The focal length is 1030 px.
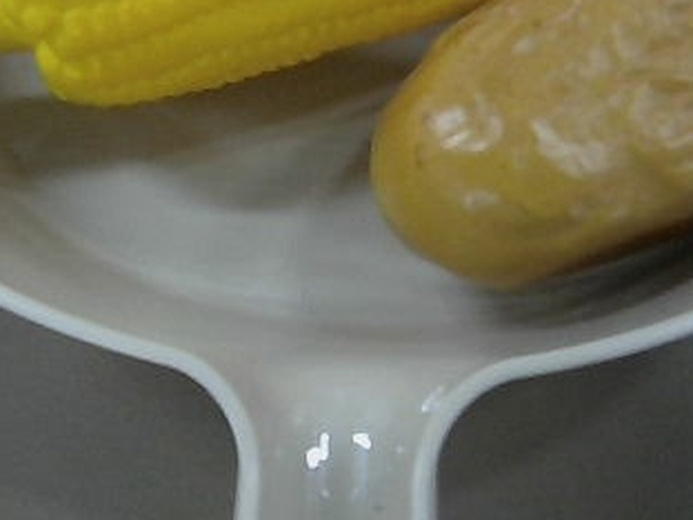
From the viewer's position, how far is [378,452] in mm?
167

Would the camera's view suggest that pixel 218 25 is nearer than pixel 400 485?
No

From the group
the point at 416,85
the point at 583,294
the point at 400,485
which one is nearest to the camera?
the point at 400,485

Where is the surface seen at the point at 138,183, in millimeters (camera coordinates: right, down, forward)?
(-46, -17, 227)

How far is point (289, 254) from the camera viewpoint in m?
0.224

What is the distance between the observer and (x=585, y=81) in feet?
0.575

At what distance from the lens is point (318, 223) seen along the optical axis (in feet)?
0.739

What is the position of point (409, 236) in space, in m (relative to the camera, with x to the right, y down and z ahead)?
(0.011, -0.004, 0.189)

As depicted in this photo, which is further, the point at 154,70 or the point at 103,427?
the point at 103,427

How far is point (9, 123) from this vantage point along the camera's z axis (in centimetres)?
22.9

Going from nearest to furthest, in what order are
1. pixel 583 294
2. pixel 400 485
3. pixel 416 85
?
pixel 400 485
pixel 416 85
pixel 583 294

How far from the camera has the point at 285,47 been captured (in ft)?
0.650

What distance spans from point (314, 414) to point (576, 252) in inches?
2.11

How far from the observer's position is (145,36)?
7.45 inches

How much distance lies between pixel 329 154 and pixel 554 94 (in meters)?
0.064

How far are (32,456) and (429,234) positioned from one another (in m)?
0.105

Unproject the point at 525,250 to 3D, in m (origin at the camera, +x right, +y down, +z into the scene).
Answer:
(0.031, -0.002, 0.180)

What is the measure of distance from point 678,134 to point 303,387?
0.075m

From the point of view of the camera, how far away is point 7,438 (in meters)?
0.225

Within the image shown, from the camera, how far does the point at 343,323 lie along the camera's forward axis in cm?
22.0

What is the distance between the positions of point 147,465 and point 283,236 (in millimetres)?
58

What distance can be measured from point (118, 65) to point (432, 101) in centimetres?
5.9
